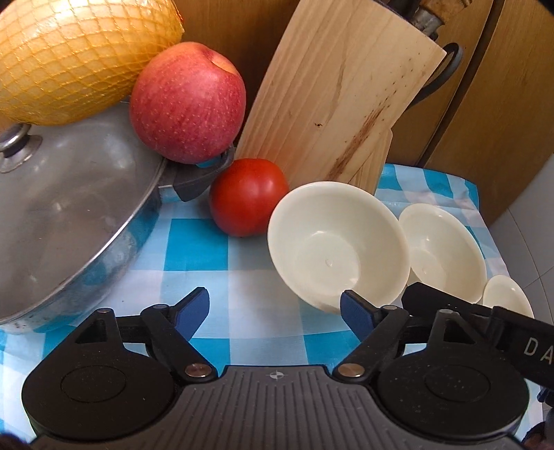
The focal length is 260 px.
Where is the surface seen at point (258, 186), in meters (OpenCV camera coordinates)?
(-0.014, -0.037, 0.198)

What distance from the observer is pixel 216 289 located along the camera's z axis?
20.0 cm

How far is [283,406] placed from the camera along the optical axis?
4.6cm

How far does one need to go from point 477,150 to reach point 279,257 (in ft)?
1.261

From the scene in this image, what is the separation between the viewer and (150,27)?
0.367ft

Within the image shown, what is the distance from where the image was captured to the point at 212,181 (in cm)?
18.7

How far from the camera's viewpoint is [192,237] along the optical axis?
0.740 ft

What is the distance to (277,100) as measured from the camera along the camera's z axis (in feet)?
0.600

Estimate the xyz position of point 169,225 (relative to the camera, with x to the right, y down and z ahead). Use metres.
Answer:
(-0.100, -0.008, 0.229)

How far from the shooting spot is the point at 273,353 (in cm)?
17.7

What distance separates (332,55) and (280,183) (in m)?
0.110

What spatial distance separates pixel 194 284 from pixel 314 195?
0.123 metres

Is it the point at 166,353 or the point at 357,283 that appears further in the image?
the point at 357,283

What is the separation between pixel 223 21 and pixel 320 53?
0.109 m

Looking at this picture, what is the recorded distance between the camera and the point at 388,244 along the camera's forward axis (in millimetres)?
207

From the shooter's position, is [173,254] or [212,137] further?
[173,254]

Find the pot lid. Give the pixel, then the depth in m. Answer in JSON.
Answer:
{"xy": [69, 215], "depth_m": 0.208}

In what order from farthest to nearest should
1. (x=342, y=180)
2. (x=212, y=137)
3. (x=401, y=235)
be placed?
(x=342, y=180) → (x=401, y=235) → (x=212, y=137)
